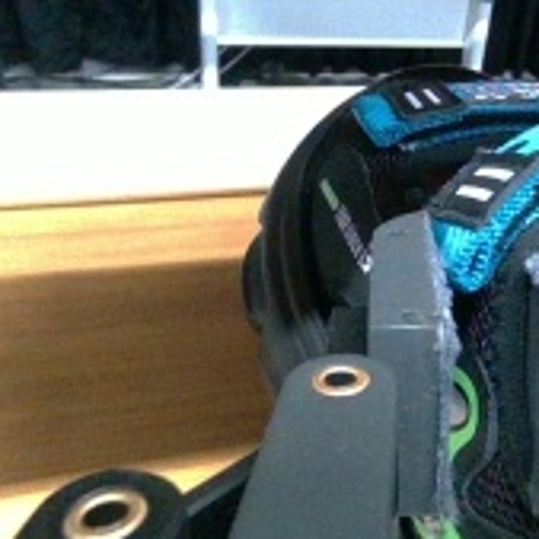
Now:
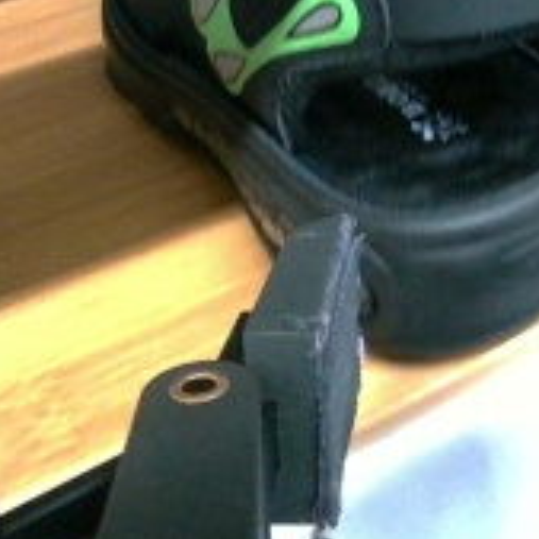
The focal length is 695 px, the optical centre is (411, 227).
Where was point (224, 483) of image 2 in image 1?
on the gripper
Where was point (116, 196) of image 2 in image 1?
[175, 405]
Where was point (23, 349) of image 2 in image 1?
hidden
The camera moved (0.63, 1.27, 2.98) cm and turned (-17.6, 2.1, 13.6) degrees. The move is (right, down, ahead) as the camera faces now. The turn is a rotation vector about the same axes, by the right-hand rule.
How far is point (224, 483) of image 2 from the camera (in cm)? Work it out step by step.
Same point in image 1: it moves with the camera, so can't triangulate
Depth ≈ 5.6 cm
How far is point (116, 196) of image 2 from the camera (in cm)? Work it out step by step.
Same point in image 1: (175, 405)
Lens distortion: small
Corrected for the turn = (175, 405) rotated by (17.6, -2.1, -13.6) degrees = (179, 242)
Shift in x = 179 − 116 = 63 px
Pixels from centre = 179 − 411 = -232 px
Depth = (focal length × move right − pixels from centre × move ahead) ÷ shift = (695 × 0.63 − (-232) × 2.98) ÷ 63 = (437.85 − (-691.36)) ÷ 63 = 1129.21 ÷ 63 = 17.9 cm
